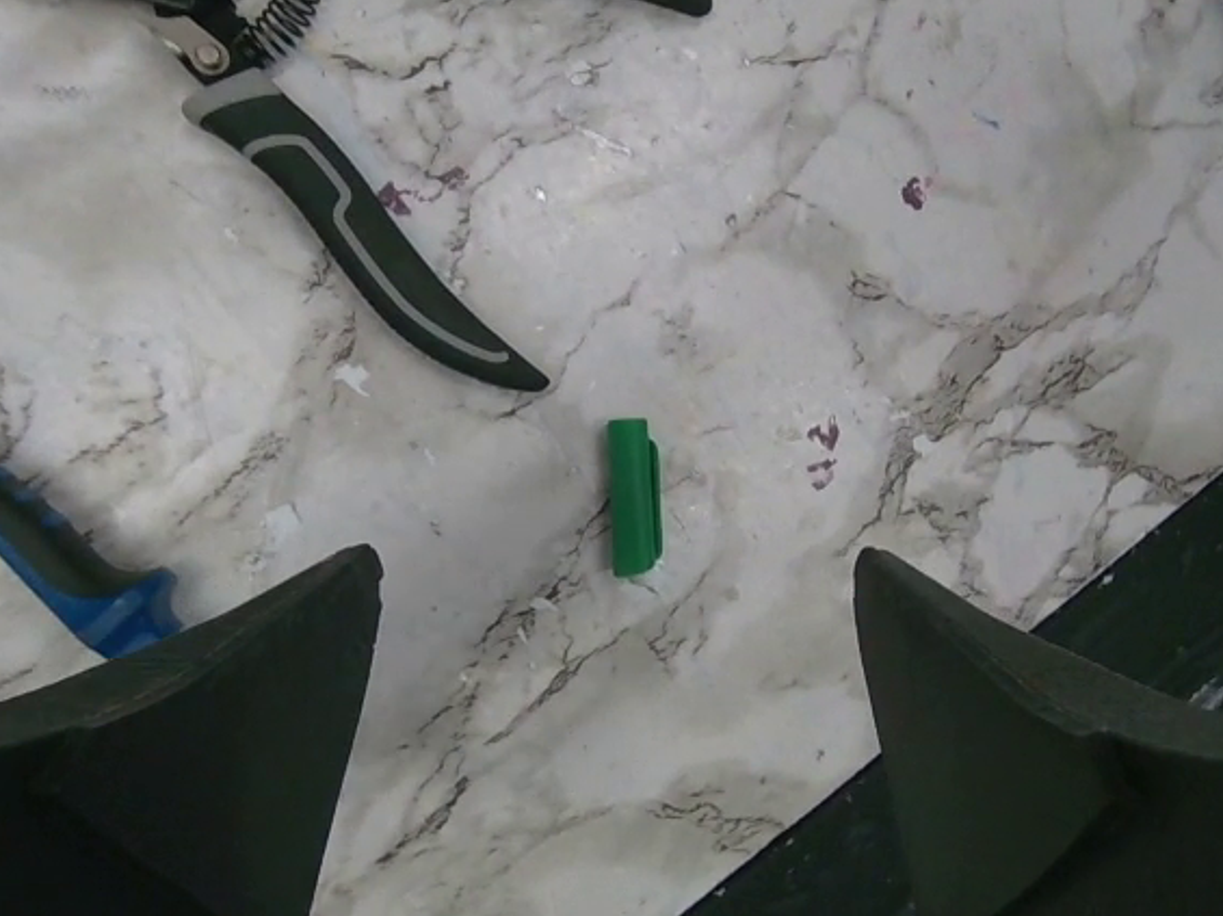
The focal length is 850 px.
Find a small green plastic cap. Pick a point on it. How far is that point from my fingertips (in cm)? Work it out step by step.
Where the fingertips would meet: at (615, 568), depth ≈ 14.9 cm
Small green plastic cap: at (635, 466), depth ≈ 22.7 cm
Forward = object depth - fingertip depth = 22.7 - 14.9 = 7.8 cm
Right of the fingertips ≈ 0.2 cm
Down from the fingertips ≈ -1.7 cm
Straight-line distance = √(forward² + right² + down²) = √(7.8² + 0.2² + (-1.7)²) = 8.0 cm
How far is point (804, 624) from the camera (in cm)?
25.1
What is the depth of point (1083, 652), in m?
0.280
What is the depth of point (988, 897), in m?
0.090
